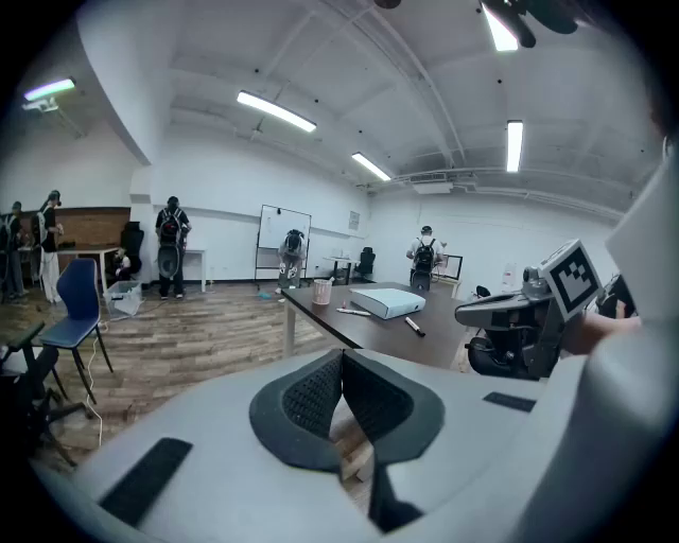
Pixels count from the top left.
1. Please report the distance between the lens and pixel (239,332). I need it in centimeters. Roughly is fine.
152 centimeters.
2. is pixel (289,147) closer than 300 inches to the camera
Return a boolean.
True
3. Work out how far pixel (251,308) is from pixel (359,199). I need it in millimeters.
4444 millimeters.
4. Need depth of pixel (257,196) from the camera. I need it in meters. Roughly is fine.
2.97 meters.
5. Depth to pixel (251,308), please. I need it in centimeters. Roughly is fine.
217 centimeters.
